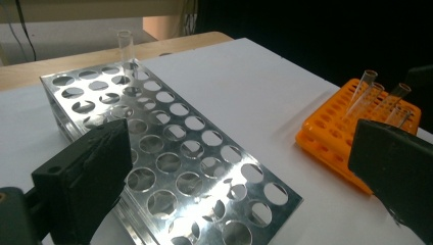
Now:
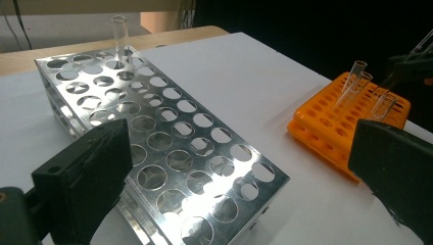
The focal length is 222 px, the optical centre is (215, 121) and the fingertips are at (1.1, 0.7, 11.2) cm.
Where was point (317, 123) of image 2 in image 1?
[326, 134]
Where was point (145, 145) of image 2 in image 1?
[154, 167]
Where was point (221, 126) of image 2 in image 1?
[230, 143]
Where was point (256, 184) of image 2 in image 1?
[269, 207]
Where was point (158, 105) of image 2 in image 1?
[166, 123]
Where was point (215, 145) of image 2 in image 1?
[225, 165]
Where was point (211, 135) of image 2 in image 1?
[221, 153]
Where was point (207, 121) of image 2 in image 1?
[216, 139]
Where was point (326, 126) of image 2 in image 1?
[335, 137]
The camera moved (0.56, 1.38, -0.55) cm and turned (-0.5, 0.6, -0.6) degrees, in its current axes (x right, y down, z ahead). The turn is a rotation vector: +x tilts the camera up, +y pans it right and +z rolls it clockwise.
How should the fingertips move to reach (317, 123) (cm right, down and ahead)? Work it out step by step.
In image 1: (326, 134)
Lens distortion: small, but the parallax is too slight for a reliable depth
Depth: about 28.4 cm
Right of the camera: about 13.1 cm
Down from the camera: about 0.1 cm
From the fingertips = (right, down, depth) - fingertips = (13.1, 0.1, 28.4) - (1.1, 0.7, 11.2) = (12.0, -0.6, 17.2) cm
Between the fingers? no
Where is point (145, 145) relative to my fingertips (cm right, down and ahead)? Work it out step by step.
In image 1: (154, 167)
Lens distortion: small
Corrected for the turn = (154, 167) rotated by (0.5, -0.6, 0.6) degrees = (151, 164)
Disparity in y = 164 - 145 = 19 px
Pixels from centre = 164 - 121 = 43 px
Depth = (focal length * move down - pixels from centre * move ahead) / disparity = (222 * 1.38 - 43 * (-0.55)) / 19 = (306.36 - (-23.65)) / 19 = 330.01 / 19 = 17.4 cm
Right of the camera = (x - centre x) * depth / focal length = (145 - 215) * 17.4 / 222 = -5.5 cm
Down from the camera = (y - centre y) * depth / focal length = (145 - 121) * 17.4 / 222 = 1.9 cm
From the fingertips = (right, down, depth) - fingertips = (-5.5, 1.9, 17.4) - (1.1, 0.7, 11.2) = (-6.6, 1.2, 6.2) cm
Between the fingers? no
